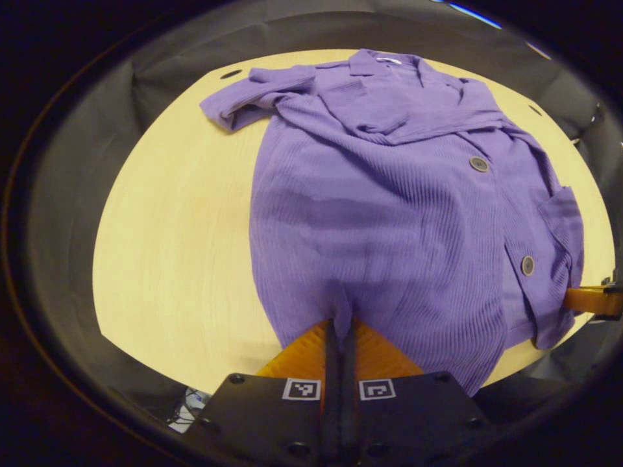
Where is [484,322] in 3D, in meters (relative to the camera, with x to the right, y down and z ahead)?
(0.133, 0.080, 0.105)

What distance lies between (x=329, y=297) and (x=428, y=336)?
81 millimetres

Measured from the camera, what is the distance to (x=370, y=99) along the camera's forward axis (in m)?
0.20

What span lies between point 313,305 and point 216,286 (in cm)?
8.7

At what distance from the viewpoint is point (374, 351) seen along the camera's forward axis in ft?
0.31

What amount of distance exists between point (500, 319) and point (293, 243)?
0.19m

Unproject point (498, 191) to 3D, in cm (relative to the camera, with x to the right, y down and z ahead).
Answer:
(18.2, -5.0, 13.9)

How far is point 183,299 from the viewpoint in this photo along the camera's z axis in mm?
161

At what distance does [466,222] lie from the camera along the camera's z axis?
0.13 meters

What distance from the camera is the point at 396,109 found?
0.19 meters

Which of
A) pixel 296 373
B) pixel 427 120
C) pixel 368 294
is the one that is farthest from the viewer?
pixel 427 120

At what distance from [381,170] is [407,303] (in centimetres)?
11.8

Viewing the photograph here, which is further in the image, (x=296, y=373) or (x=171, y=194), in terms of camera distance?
(x=171, y=194)

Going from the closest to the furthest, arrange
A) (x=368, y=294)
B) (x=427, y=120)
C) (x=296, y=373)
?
(x=296, y=373) → (x=368, y=294) → (x=427, y=120)

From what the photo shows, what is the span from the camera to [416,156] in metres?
0.16

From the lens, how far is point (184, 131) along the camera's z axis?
265 mm

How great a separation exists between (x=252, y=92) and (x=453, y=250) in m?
0.28

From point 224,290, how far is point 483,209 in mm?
239

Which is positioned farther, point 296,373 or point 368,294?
point 368,294

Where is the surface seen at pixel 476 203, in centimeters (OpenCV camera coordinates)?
(14.3, -3.2, 13.9)

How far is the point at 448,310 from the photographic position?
4.58 inches

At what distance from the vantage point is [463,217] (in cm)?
13.1

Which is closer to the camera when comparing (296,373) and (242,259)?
(296,373)
